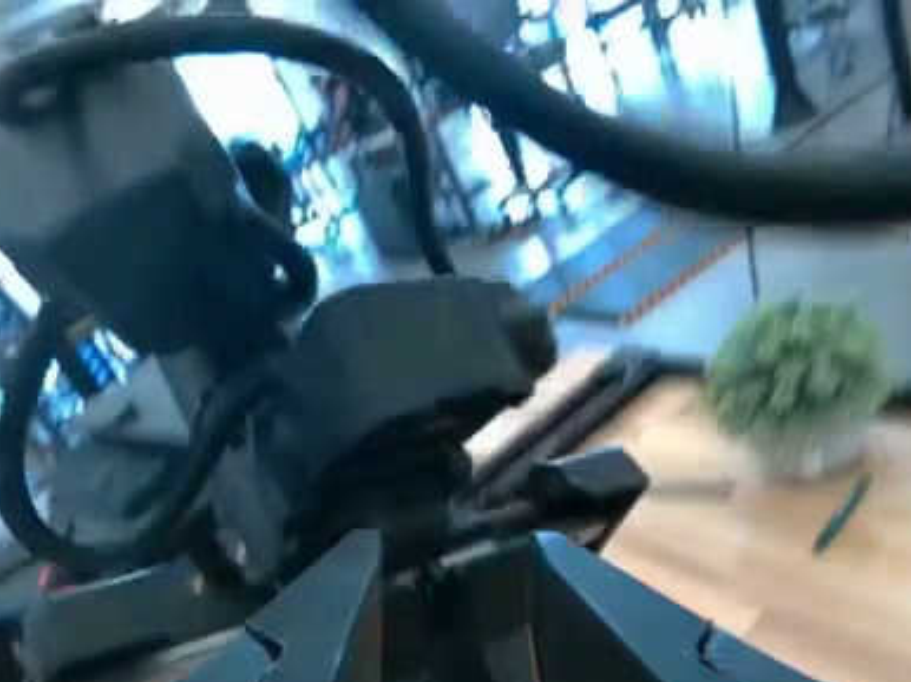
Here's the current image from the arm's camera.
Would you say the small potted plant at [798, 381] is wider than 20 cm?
No.
